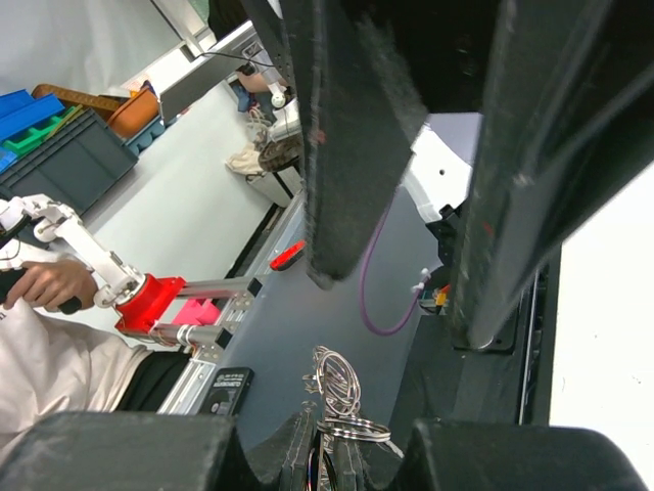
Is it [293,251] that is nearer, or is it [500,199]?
[500,199]

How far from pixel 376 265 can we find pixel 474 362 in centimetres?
25.4

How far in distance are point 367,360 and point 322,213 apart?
18.32 inches

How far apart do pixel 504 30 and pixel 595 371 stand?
16.18 inches

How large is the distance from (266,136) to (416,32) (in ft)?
9.12

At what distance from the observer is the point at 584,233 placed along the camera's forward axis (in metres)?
0.49

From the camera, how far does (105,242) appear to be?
6.895 feet

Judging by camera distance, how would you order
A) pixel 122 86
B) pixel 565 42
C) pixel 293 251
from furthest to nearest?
pixel 122 86
pixel 293 251
pixel 565 42

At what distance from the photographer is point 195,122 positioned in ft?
8.37

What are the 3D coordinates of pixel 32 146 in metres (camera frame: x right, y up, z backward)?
(-1.319, 0.438, -1.790)

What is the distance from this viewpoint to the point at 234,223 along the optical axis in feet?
8.88

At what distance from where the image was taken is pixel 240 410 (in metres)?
0.60

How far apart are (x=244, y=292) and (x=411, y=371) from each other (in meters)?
0.41

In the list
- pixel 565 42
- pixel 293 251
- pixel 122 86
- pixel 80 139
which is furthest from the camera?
pixel 122 86

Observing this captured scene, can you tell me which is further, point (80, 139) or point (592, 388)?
point (80, 139)

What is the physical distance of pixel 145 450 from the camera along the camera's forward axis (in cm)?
3.4

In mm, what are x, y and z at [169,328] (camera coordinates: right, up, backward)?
(-327, -178, -842)

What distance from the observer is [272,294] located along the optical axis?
78.0cm

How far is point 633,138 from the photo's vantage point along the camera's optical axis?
8.9cm

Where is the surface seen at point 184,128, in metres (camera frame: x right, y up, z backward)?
(-0.875, 0.720, -2.495)

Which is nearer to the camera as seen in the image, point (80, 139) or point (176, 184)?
point (80, 139)

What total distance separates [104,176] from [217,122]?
0.89 m

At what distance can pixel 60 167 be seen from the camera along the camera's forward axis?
186.8 centimetres
